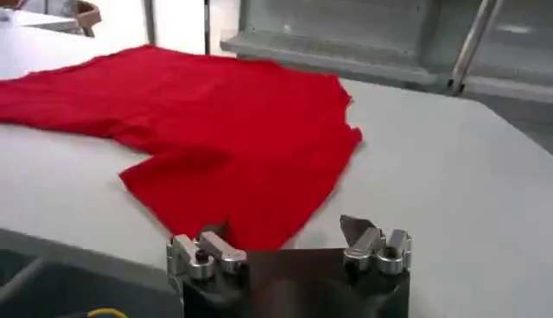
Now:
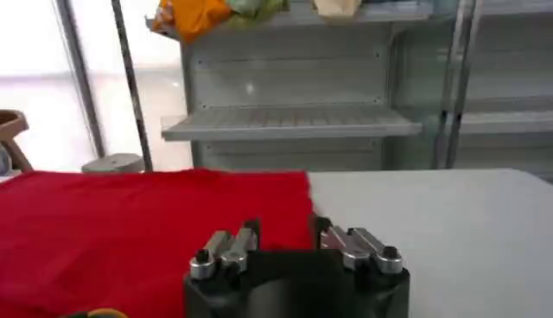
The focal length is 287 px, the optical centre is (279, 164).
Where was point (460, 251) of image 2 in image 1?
[414, 119]
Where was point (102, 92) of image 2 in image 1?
out of view
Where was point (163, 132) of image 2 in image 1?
[222, 42]
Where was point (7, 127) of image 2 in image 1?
[87, 15]
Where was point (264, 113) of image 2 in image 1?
[306, 43]
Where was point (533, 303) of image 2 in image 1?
[435, 136]
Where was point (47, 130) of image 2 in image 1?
[109, 26]
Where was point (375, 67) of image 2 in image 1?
[414, 20]
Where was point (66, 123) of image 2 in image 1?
[126, 22]
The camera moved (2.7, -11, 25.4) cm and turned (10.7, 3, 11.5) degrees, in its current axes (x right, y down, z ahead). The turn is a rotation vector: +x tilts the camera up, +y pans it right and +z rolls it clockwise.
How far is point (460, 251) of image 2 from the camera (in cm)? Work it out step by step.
Match in image 1: (414, 119)
Lens distortion: small
Corrected for the turn = (414, 119) rotated by (-10.7, -3, -11.5) degrees = (388, 150)
Shift in y = 150 - 251 = -101 px
Pixels from centre = 150 - 164 = -14 px
Depth = (focal length * move down - pixels from centre * move ahead) / shift = (287 * (-11) - (-14) * 25.4) / (-101) = (-3157 - (-355.6)) / (-101) = -2801.4 / (-101) = 27.7 cm
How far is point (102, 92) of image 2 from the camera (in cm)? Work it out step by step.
Match in image 1: out of view, so can't triangulate
Depth by eye: about 159.9 cm
